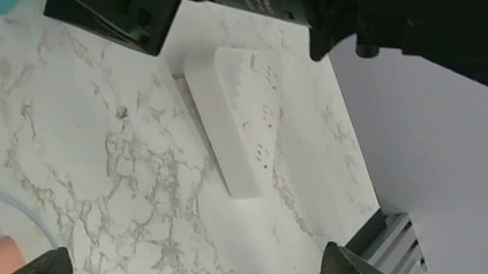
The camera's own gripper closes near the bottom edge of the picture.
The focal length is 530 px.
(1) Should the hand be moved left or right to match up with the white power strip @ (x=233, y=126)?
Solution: right
